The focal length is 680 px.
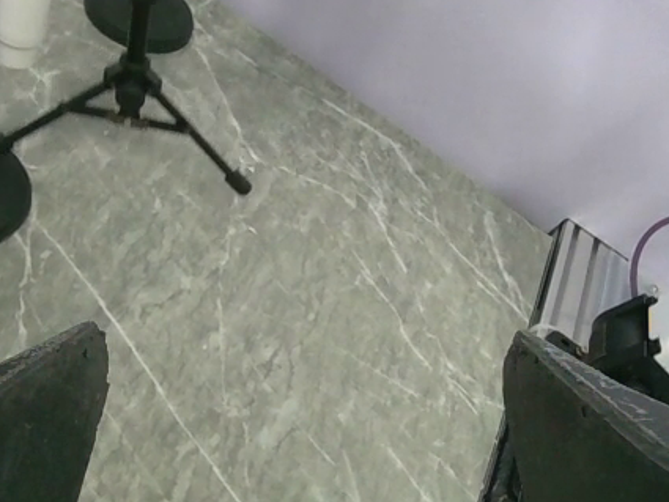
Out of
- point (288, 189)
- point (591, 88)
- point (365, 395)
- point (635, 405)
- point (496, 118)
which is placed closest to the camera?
point (635, 405)

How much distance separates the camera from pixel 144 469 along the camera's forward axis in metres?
0.445

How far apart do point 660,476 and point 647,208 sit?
0.770 metres

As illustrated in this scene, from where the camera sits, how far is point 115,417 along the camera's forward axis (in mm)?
457

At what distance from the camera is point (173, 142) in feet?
2.052

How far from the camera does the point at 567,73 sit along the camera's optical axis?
28.18 inches

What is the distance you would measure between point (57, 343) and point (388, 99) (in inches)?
28.86

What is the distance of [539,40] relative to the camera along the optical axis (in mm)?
707

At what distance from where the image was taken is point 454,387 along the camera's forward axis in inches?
23.67

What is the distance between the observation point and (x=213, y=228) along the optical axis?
587mm

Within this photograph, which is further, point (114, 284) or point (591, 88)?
point (591, 88)

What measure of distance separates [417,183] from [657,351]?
0.321m

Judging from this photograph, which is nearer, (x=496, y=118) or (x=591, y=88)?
(x=591, y=88)

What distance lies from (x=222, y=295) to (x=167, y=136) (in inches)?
6.74

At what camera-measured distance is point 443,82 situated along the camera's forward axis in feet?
2.557

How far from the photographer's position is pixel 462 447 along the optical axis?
0.567 m

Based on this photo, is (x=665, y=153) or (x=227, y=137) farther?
(x=665, y=153)

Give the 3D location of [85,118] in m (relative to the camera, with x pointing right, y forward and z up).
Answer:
(-0.219, 0.597, 0.116)

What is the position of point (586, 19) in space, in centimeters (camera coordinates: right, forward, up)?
(25.0, 67.6, 23.0)

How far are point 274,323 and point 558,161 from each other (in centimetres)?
41.3

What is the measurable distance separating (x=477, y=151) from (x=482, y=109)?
56 mm

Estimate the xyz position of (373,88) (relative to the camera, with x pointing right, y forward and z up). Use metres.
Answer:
(0.047, 0.819, 0.194)

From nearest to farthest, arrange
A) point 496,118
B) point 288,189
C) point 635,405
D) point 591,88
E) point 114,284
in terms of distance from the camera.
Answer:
point 635,405, point 114,284, point 288,189, point 591,88, point 496,118
